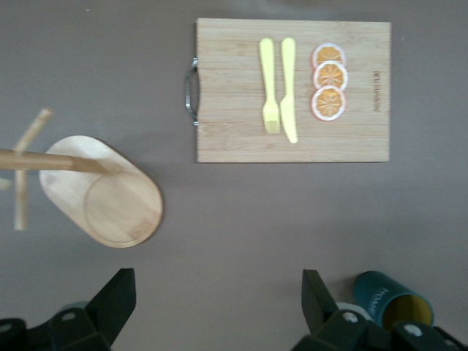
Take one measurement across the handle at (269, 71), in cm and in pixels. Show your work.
Physical size: about 9.8 cm
Edge pixels: (265, 38), (273, 96)
Size in pixels = sqrt((273 - 265)^2 + (96 - 38)^2) = 59 px
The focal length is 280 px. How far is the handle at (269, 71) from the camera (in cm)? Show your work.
Depth = focal length * physical size / size in pixels = 280 * 9.8 / 59 = 46.5 cm
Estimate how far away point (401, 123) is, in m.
0.500
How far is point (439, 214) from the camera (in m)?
0.509
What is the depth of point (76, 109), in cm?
47.6
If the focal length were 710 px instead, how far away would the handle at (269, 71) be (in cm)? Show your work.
Depth = focal length * physical size / size in pixels = 710 * 9.8 / 59 = 117.9 cm
